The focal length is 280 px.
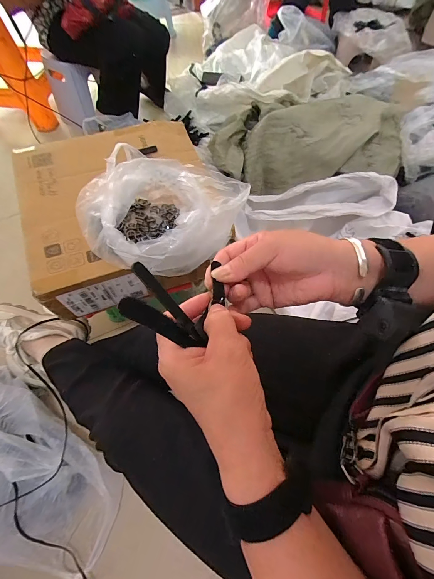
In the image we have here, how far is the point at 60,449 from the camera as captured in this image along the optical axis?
0.574 m

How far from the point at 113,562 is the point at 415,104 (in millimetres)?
1681

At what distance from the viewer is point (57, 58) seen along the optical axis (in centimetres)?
101.3

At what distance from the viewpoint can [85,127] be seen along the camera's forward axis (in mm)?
1124

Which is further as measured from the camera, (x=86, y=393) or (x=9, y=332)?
(x=9, y=332)

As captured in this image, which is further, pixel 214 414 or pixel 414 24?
pixel 414 24

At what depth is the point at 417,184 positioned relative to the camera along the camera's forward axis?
0.857m

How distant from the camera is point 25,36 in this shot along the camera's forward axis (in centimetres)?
115.2

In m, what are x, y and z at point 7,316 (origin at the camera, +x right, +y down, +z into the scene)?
(-0.469, 0.060, 0.618)

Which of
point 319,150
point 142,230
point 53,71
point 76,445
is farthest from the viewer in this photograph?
point 53,71

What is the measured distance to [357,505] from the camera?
0.195 metres

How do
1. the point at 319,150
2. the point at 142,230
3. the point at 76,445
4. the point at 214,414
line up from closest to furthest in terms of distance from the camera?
the point at 214,414, the point at 142,230, the point at 76,445, the point at 319,150

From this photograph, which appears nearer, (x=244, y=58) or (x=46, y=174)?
(x=46, y=174)

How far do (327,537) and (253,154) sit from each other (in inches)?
32.76

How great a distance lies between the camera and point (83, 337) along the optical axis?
26.08 inches

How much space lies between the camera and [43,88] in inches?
42.95

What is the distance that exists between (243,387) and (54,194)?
1.832ft

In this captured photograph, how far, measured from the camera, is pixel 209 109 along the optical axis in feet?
3.318

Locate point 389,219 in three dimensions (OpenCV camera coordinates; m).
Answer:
(0.490, -0.199, 0.787)

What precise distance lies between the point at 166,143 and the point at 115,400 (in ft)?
1.782

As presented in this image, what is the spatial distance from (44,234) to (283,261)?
471 mm

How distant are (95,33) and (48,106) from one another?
0.398 meters

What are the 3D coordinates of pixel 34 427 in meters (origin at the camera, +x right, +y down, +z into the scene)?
(-0.385, 0.291, 0.583)
